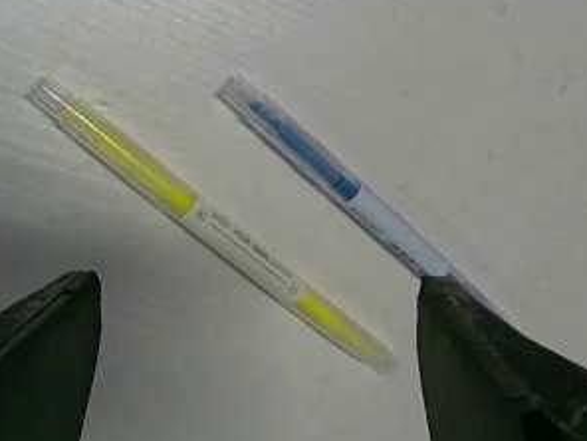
what is distance of the blue pen @ column 334, row 177 to the camera
(A) 25 centimeters
(B) 39 centimeters
(C) 16 centimeters
(D) 10 centimeters
A
Which is the far one, the spot at column 234, row 108 or the spot at column 550, row 151?
(A) the spot at column 234, row 108
(B) the spot at column 550, row 151
B
Can you tell if the yellow highlighter @ column 209, row 223 is more than 40 centimeters away from the camera?
(A) Yes
(B) No
B
How far is the spot at column 389, row 300 from me, looking through this camera?
(A) 103 centimeters
(B) 53 centimeters
(C) 200 centimeters
(D) 27 centimeters
D
For this image, is the spot at column 52, row 255 less than 10 centimeters away from the camera?
(A) No
(B) Yes
A
Give me the direct distance from the blue pen @ column 334, row 177 to the spot at column 433, row 42.
(A) 20 centimeters
(B) 3 centimeters
(C) 5 centimeters
(D) 10 centimeters
C
Where along the depth axis is the spot at column 246, row 332, counting from the camera?
(A) 114 centimeters
(B) 54 centimeters
(C) 241 centimeters
(D) 25 centimeters
D
What's the distance between the yellow highlighter @ column 209, row 223 and the spot at column 389, row 300?
(A) 7 centimeters
(B) 16 centimeters
A
